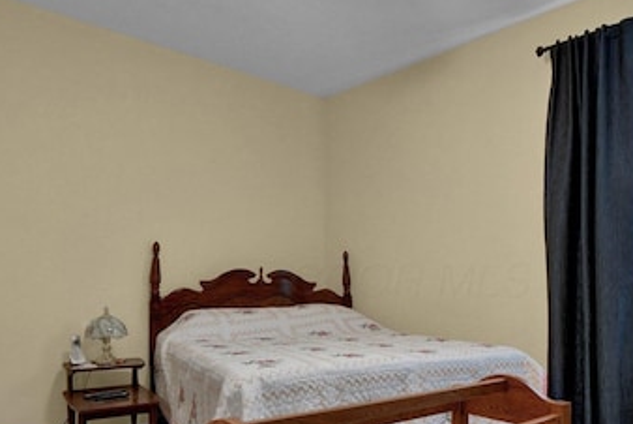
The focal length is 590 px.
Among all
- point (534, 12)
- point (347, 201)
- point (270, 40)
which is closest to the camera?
point (534, 12)

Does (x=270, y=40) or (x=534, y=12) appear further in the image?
(x=270, y=40)

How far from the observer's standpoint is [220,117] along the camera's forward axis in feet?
15.4

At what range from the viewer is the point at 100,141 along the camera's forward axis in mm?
4167

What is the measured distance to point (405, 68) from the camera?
14.9 feet

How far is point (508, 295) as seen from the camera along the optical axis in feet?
11.7

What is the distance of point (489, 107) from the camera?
3803 mm

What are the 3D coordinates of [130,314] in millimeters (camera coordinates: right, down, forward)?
(-1223, 702, 4137)

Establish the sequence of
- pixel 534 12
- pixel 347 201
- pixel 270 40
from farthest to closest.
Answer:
pixel 347 201, pixel 270 40, pixel 534 12

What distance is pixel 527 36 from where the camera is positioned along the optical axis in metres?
3.59

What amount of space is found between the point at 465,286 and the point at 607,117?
1.43 metres

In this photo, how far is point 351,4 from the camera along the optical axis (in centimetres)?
362

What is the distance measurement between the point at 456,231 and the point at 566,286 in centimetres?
103

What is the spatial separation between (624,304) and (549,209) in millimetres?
695

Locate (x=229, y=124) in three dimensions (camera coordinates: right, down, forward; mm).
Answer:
(-629, -646, 4749)

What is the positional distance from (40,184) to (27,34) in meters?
0.89

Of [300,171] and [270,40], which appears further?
[300,171]

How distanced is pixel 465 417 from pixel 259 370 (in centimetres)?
111

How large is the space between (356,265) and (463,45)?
191cm

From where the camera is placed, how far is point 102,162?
13.6ft

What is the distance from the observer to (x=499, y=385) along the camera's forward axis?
1643mm

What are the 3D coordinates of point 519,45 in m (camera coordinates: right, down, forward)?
(1.28, -1.03, 3.64)
